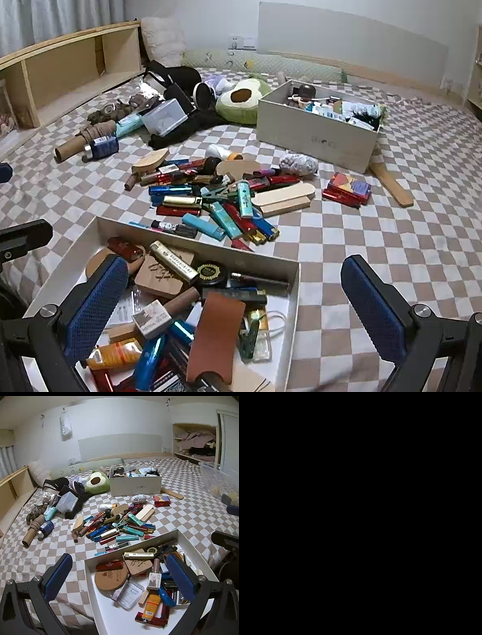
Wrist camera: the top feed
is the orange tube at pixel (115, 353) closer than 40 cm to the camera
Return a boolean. True
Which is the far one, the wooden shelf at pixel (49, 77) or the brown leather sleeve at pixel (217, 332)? That's the wooden shelf.
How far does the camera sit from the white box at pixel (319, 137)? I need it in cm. Its depth is about 57.0 cm.
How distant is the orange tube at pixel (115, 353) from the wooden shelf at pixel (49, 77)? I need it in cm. Around 114.7 cm, point to point.
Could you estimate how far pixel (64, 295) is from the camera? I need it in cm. It's about 28.0 cm away.
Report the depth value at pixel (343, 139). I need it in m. Estimated at 0.542 m.
